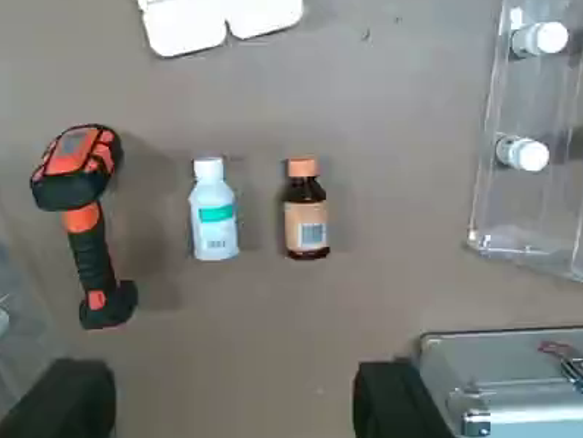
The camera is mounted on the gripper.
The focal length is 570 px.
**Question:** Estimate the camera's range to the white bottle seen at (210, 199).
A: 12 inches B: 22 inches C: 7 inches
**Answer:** B

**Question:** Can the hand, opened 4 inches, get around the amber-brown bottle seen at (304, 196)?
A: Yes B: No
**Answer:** A

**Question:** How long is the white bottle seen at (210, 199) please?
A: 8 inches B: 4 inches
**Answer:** B

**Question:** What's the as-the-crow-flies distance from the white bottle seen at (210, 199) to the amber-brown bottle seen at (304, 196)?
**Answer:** 4 inches

